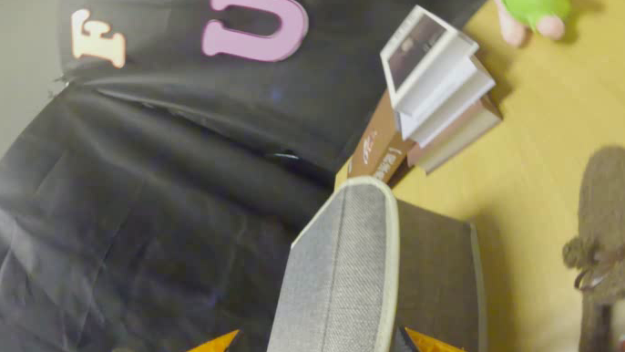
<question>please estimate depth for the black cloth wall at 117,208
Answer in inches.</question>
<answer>31.2 inches</answer>
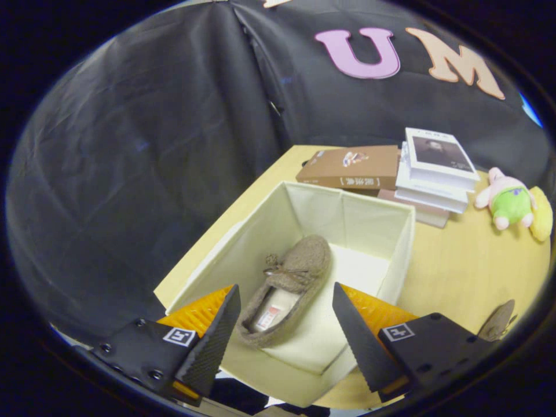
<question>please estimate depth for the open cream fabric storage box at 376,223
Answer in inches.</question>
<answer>9.0 inches</answer>
